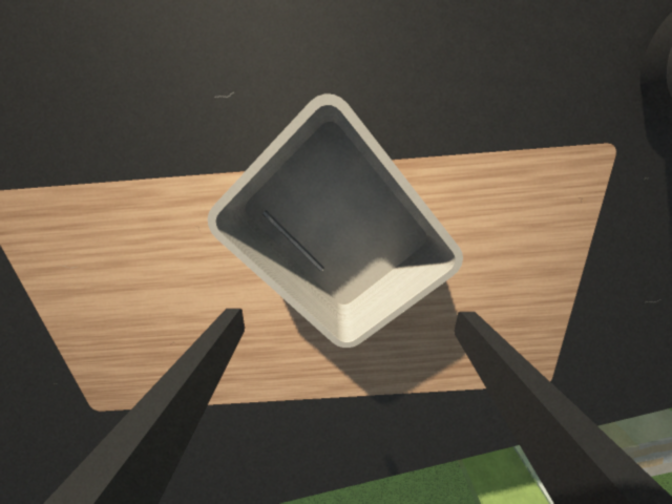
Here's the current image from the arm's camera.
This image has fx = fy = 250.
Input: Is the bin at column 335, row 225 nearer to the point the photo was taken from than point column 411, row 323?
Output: Yep.
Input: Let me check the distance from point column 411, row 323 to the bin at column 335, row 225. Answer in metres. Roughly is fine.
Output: Approx. 0.15 metres.
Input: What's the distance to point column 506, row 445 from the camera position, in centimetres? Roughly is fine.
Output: Approx. 35 centimetres.
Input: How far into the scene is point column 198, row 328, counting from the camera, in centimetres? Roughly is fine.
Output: Approx. 28 centimetres.
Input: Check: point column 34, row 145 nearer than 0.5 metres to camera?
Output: Yep.
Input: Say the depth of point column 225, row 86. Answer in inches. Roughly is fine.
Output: Approx. 8 inches.
